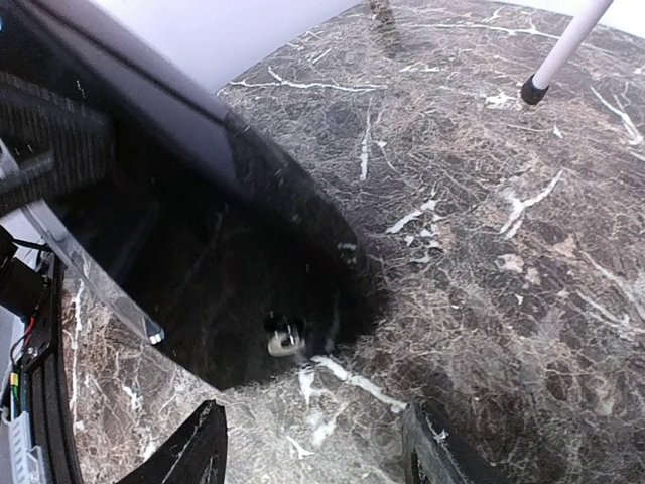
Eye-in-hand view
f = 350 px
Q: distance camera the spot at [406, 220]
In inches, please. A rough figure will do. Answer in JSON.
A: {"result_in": 8}
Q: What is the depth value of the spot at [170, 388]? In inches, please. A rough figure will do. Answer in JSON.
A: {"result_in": 8}
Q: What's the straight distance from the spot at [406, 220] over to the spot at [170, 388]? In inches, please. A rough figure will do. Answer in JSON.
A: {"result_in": 8}
